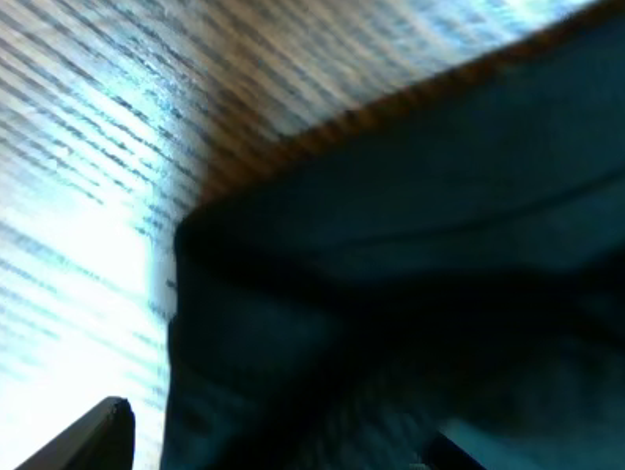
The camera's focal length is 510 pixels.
Relative to the camera, the spot at pixel (340, 201) sits at a depth of 3in.
The z-distance from the camera to the spot at pixel (355, 210) is 3in.
The depth of the spot at pixel (54, 171) is 3in.
Looking at the spot at pixel (55, 204) and the spot at pixel (74, 401), the camera sits closer to the spot at pixel (55, 204).
The z-distance from the camera to the spot at pixel (59, 287) is 4in.
A straight line from the spot at pixel (59, 287) to the spot at pixel (310, 349) would be 2in long.
